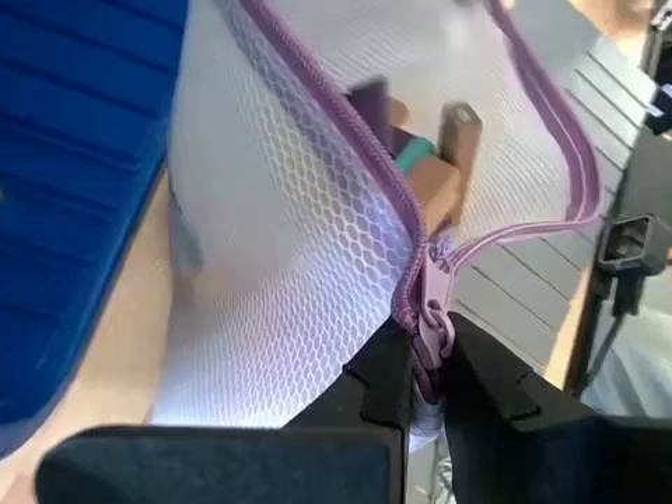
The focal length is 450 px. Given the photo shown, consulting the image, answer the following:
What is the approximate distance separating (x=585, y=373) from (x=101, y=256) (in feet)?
1.23

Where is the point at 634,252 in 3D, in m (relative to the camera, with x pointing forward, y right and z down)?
(0.362, 0.253, 0.000)

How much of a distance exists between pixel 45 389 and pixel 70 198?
0.345ft

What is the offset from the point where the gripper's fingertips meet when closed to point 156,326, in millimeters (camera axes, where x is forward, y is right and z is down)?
(174, -127, 25)

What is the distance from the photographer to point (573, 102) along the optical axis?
0.44 m

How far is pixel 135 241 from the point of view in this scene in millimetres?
290

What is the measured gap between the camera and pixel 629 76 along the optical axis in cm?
48.0

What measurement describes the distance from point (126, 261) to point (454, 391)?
0.26 metres

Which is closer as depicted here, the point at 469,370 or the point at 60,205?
the point at 469,370

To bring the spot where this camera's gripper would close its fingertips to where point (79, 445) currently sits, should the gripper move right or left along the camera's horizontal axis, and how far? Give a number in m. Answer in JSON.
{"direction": "left", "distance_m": 0.039}

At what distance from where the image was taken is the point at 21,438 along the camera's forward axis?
22.1 cm

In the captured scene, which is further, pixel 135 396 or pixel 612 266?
pixel 612 266

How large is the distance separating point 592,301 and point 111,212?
385 mm

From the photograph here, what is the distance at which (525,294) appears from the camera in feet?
1.21

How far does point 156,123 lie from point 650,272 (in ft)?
1.28

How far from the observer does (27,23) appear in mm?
285

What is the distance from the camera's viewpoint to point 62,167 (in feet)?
0.89

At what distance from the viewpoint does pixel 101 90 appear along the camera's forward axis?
288mm

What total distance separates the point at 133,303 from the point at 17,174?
0.09 metres

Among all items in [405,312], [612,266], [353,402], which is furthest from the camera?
[612,266]

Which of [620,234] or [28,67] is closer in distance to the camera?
[28,67]

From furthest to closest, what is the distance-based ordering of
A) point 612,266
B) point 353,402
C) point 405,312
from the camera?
point 612,266 > point 405,312 > point 353,402

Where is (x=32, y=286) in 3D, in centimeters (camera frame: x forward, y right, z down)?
(25.5, -16.2, 1.8)

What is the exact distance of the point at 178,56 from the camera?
30.5 centimetres

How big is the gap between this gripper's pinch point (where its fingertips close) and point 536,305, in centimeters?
30.1

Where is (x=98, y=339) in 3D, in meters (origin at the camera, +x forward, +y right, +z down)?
(0.272, -0.136, 0.051)

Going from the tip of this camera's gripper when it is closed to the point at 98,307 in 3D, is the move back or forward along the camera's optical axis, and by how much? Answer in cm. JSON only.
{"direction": "forward", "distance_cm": 15.5}
